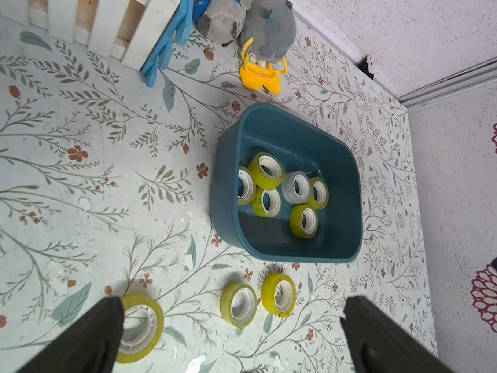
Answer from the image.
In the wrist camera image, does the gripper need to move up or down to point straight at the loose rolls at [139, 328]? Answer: down
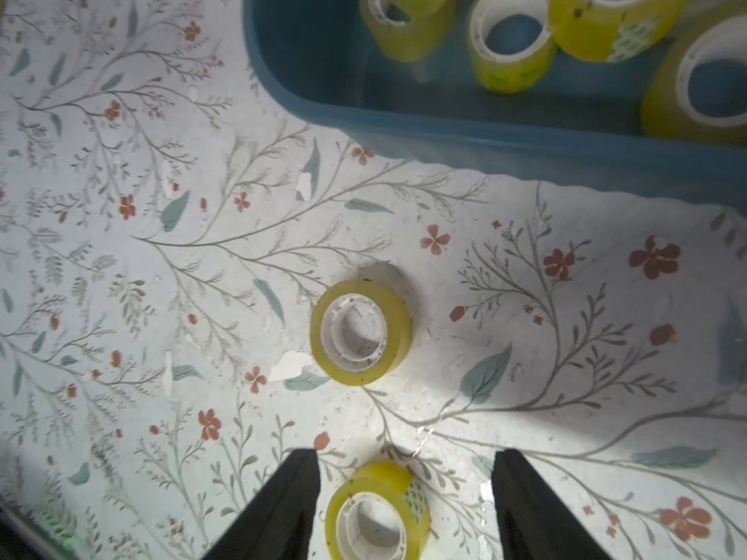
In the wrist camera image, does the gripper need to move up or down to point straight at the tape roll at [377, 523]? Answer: down
